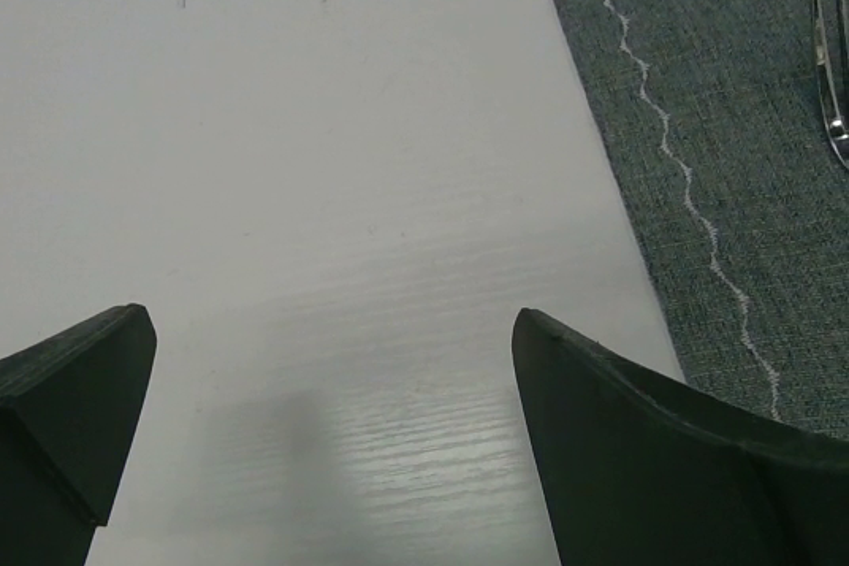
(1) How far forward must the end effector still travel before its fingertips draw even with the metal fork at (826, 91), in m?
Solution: approximately 0.088 m
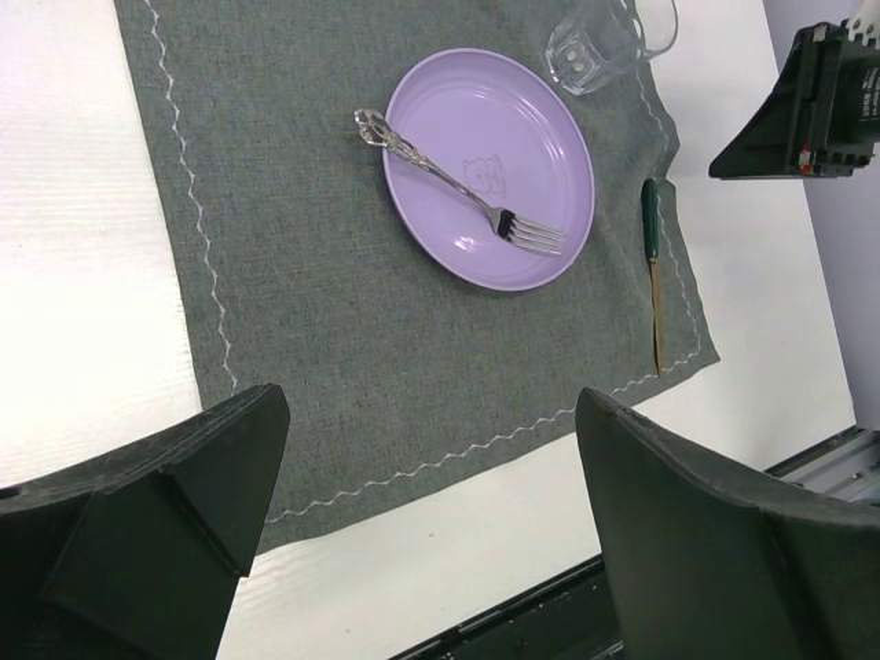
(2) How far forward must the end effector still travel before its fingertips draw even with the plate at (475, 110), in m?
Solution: approximately 0.351 m
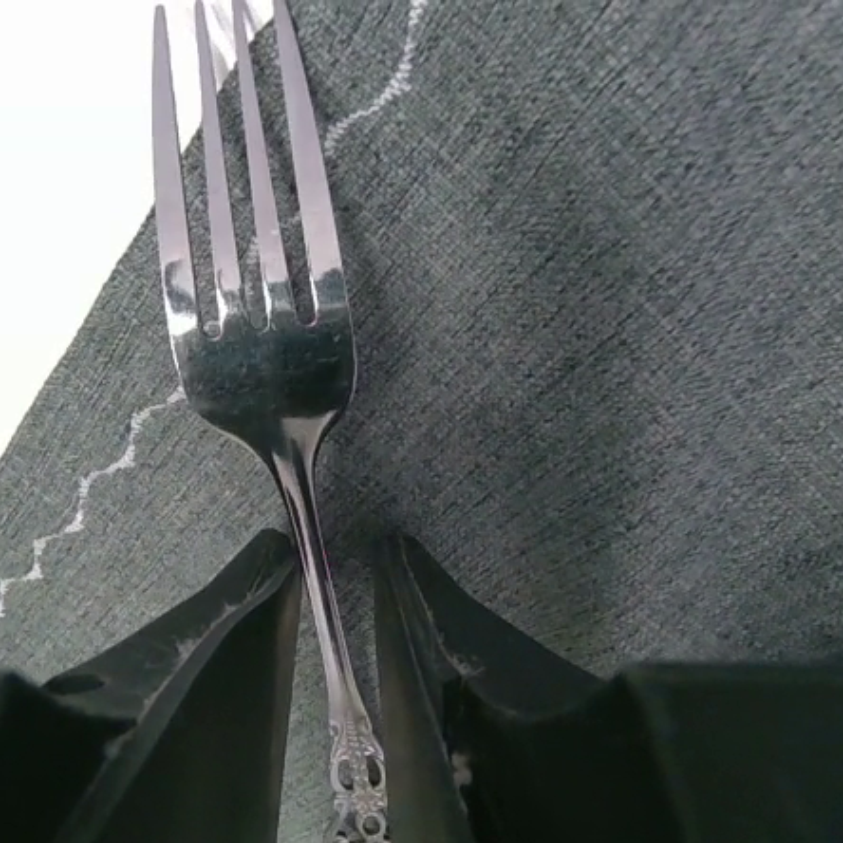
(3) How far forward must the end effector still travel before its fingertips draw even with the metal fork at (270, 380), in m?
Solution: approximately 0.005 m
